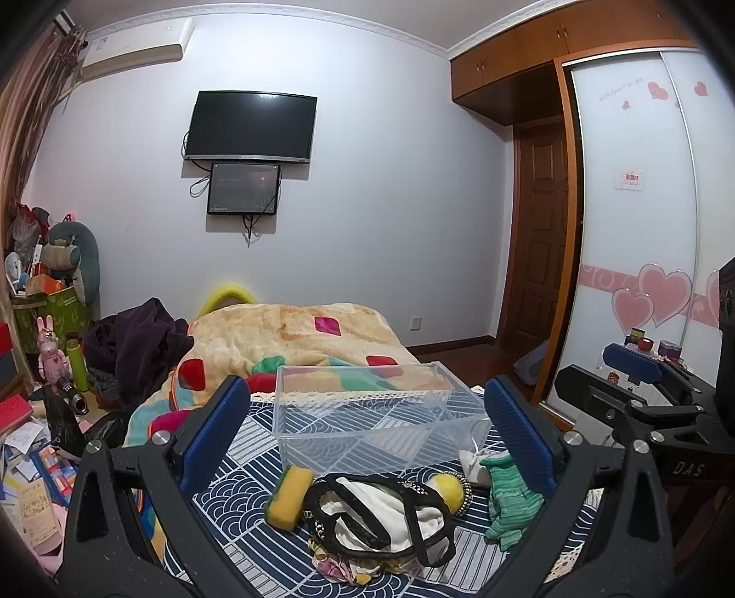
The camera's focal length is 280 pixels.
i need the depth for the bed @ (294,341)
A. 0.6 m
B. 0.8 m
B
The television @ (251,127) and the smaller screen @ (244,189): distance?
A. 0.2 m
B. 0.4 m
C. 0.6 m
B
From where this photo was taken, how far away is the television @ (251,127)?
A. 2.0 m
B. 1.3 m
B
Report the depth value at the smaller screen @ (244,189).
A. 1.3 m
B. 0.8 m
A
Could you estimate how far the point at (434,381) is from the camera?
A. 0.2 m
B. 0.9 m
C. 0.4 m
C
